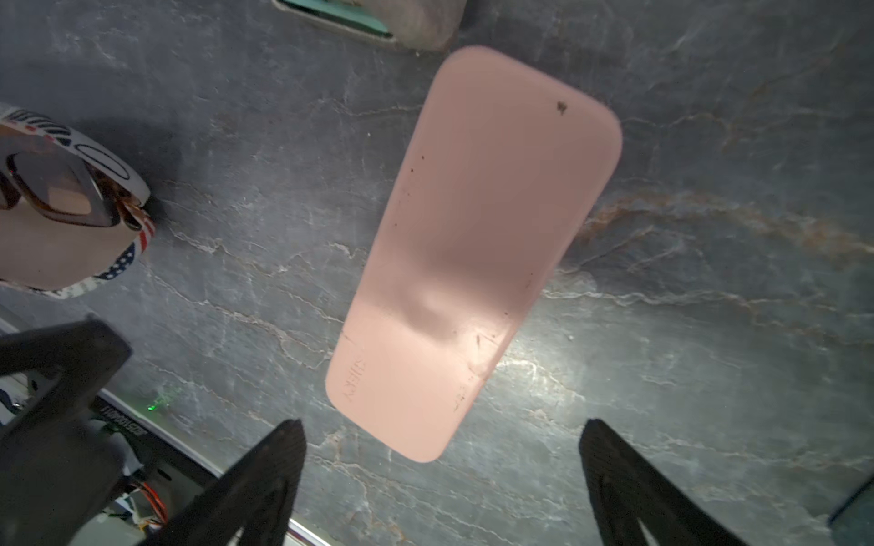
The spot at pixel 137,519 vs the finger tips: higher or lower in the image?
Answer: The spot at pixel 137,519 is lower in the image.
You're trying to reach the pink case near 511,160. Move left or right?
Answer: For the pink case near 511,160, it's right.
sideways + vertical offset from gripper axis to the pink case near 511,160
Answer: Shift 0.9 inches to the right and 2.8 inches up.
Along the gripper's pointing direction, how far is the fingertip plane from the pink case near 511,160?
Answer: Approx. 1.6 inches.
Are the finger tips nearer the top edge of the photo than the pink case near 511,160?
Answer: No.
